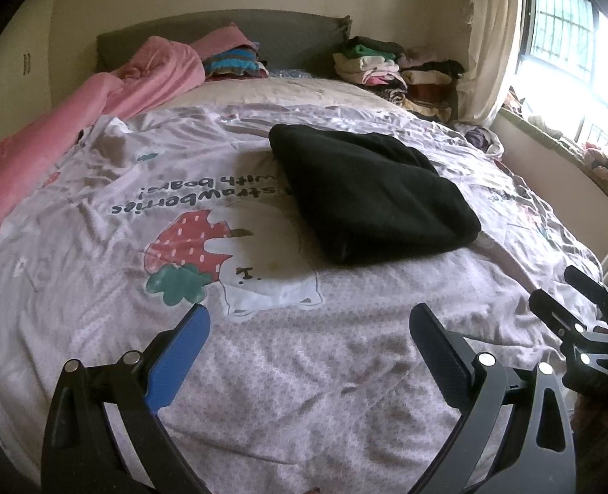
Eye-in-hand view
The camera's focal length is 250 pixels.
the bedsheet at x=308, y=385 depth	5.2in.
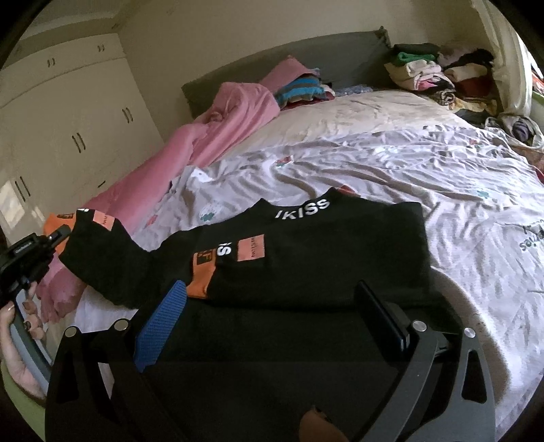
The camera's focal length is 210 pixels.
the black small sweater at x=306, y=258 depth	10.5in.
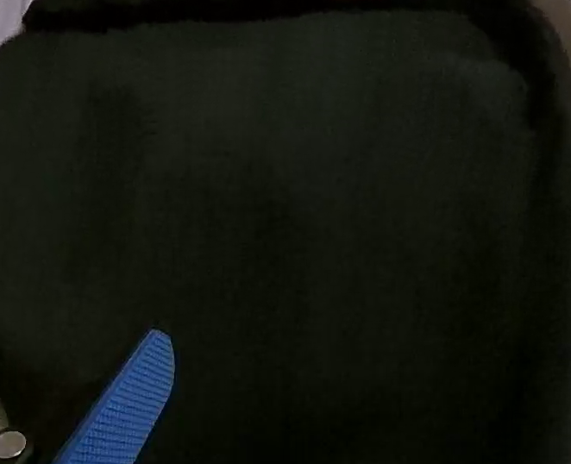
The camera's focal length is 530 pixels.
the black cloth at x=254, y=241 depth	7.2in.
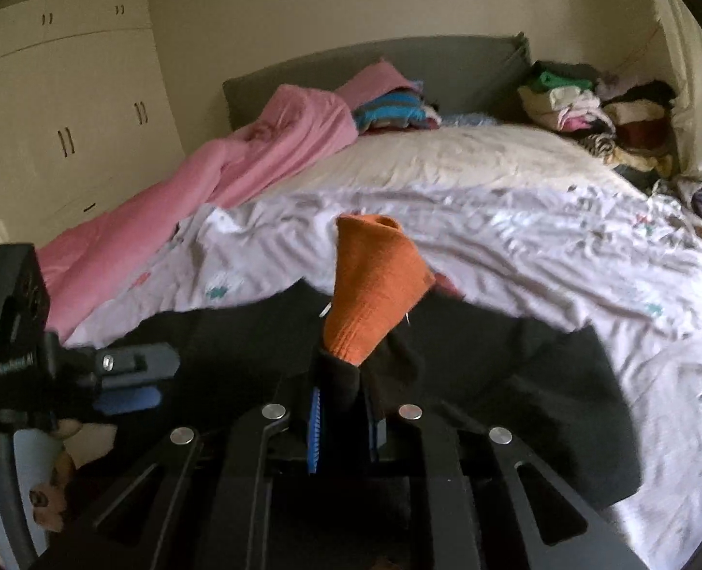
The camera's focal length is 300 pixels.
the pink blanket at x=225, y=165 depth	33.8in.
